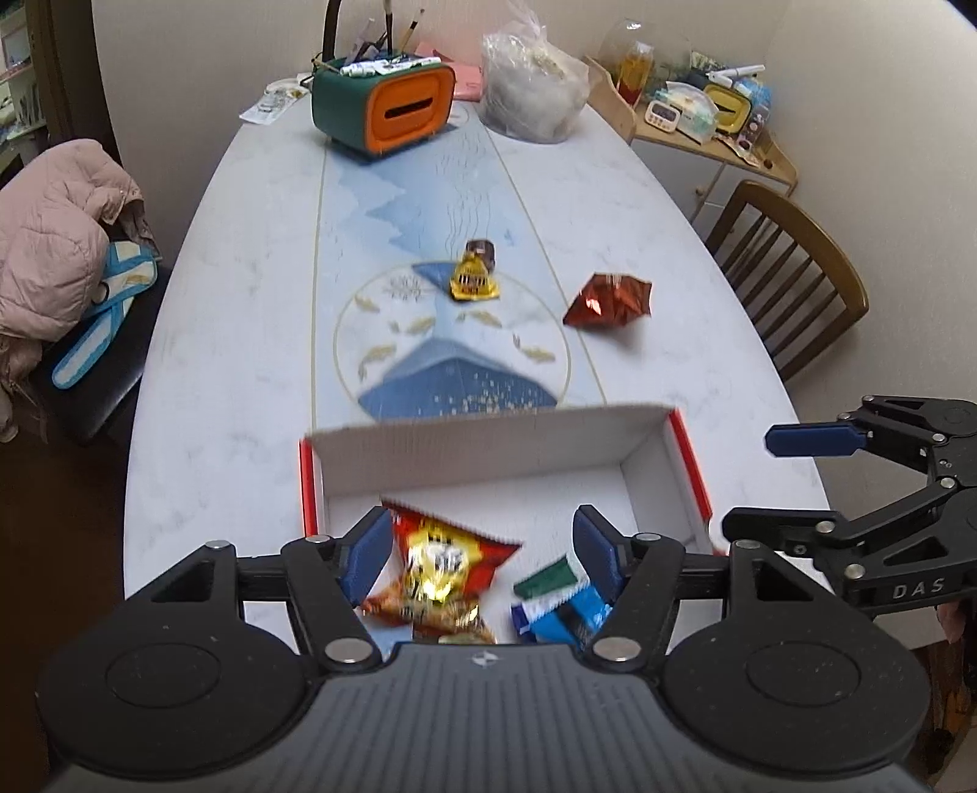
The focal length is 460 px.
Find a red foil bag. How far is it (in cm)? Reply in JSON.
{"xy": [611, 302], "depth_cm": 47.6}
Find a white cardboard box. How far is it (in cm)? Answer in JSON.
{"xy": [489, 446], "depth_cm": 34.1}
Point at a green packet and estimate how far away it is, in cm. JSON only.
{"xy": [544, 580], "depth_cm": 35.0}
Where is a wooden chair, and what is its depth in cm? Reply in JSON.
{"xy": [788, 269], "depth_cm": 95.6}
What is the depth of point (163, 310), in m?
0.423
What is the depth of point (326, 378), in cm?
42.3
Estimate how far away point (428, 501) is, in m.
0.378
